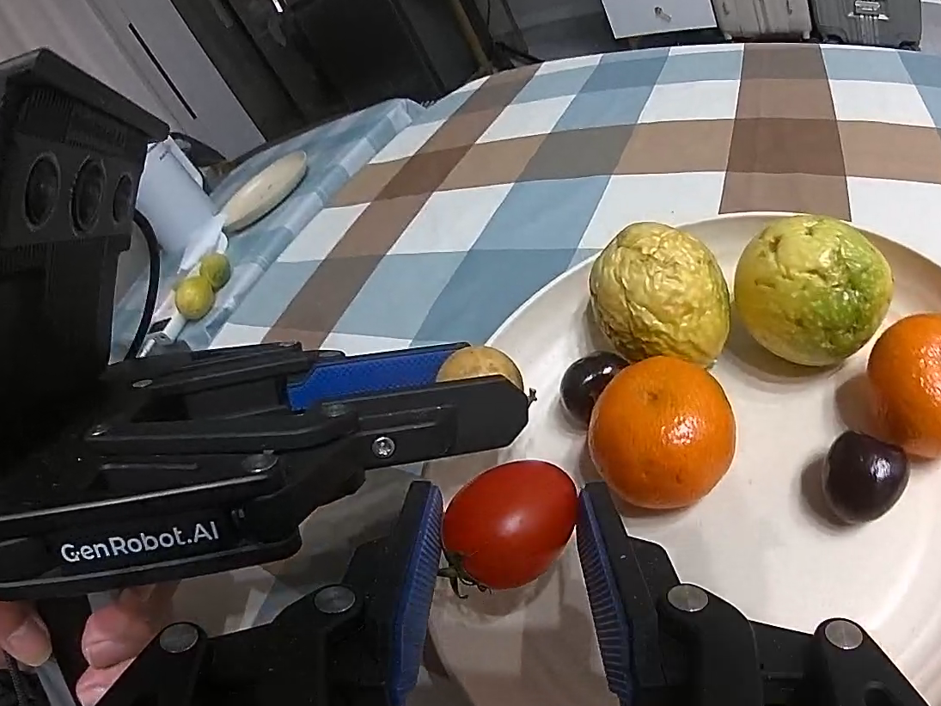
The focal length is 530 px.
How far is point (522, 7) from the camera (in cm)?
185.6
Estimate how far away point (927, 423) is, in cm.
10.8
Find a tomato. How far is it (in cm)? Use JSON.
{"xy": [510, 523], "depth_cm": 11.4}
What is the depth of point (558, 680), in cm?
12.7
